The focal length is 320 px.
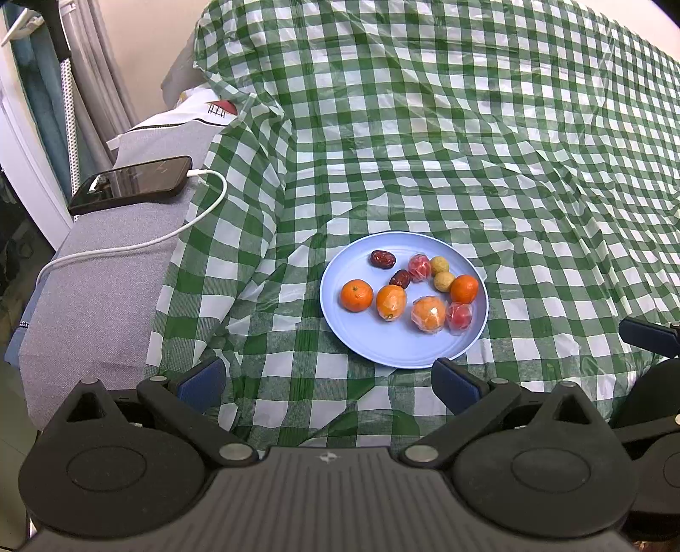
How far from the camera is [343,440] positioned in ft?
0.886

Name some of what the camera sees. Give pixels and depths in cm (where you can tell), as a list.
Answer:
- light blue plate [400,348]: 33.2 cm
- black phone [132,184]: 29.8 cm
- checked cloth [489,149]: 56.3 cm
- white charging cable [140,246]

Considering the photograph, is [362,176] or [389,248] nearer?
[389,248]

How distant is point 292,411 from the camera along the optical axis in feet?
0.946

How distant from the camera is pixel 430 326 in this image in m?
0.323

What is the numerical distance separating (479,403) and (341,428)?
0.219 meters

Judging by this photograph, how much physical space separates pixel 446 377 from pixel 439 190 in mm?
458

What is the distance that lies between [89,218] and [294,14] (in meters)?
0.551

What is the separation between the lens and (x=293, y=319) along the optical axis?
367mm

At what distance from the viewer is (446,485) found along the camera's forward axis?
4.8 cm

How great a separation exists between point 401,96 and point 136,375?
0.652 metres

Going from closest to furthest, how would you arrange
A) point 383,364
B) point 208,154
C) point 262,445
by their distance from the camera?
point 262,445, point 383,364, point 208,154

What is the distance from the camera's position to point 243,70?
534 mm

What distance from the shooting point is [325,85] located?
1.805ft

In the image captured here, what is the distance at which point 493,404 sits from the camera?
77 mm

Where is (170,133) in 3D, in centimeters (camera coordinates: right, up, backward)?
(-23.9, 22.3, -39.2)

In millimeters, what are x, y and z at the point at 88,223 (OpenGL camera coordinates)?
(-266, 66, -269)

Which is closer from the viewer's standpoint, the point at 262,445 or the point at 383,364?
the point at 262,445
